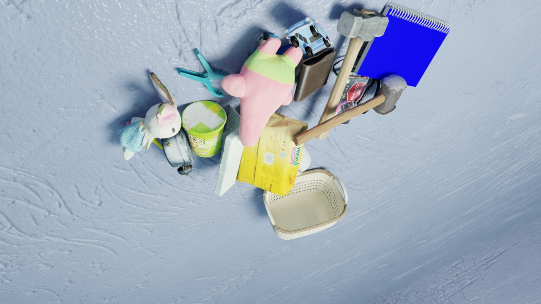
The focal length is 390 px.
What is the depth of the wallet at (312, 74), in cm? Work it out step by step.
Opposite edges: (334, 49), (294, 101)
True size across the view ~ 15.0 cm
Size in the image = sqrt((334 - 294)**2 + (101 - 49)**2) = 66 px
Distance from the camera = focal length * true size / size in the image = 390 * 15.0 / 66 = 88.6 cm
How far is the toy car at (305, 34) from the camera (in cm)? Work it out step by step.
Opposite edges: (294, 23), (319, 51)
True size across the view ~ 7.5 cm
Size in the image = sqrt((319 - 294)**2 + (51 - 23)**2) = 38 px
Distance from the camera = focal length * true size / size in the image = 390 * 7.5 / 38 = 77.0 cm
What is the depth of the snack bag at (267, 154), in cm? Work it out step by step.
Opposite edges: (286, 116), (261, 189)
True size across the view ~ 19.1 cm
Size in the image = sqrt((286 - 261)**2 + (189 - 116)**2) = 77 px
Distance from the camera = focal length * true size / size in the image = 390 * 19.1 / 77 = 96.7 cm
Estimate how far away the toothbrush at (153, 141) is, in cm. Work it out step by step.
Opposite edges: (126, 122), (163, 147)
True size across the view ~ 10.4 cm
Size in the image = sqrt((163 - 126)**2 + (147 - 122)**2) = 45 px
Distance from the camera = focal length * true size / size in the image = 390 * 10.4 / 45 = 90.1 cm
